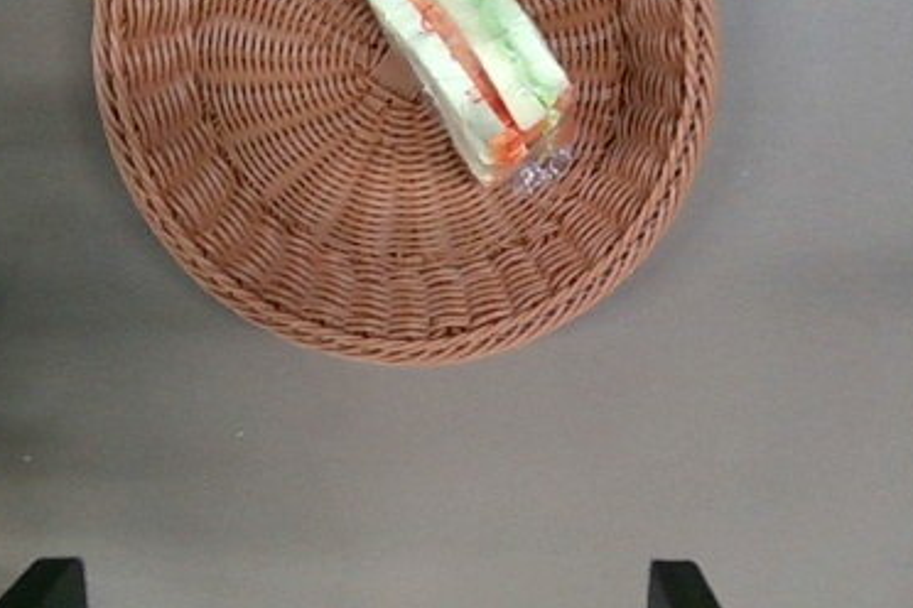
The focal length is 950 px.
Swinging the camera to the left, is the basket at 217,133 lost from view earlier or later than the middle of the current shot?
Options: earlier | later
later

Which way should the basket at 217,133 slide to reach the nearer side edge of the photo, right or left?
Options: right | left
left

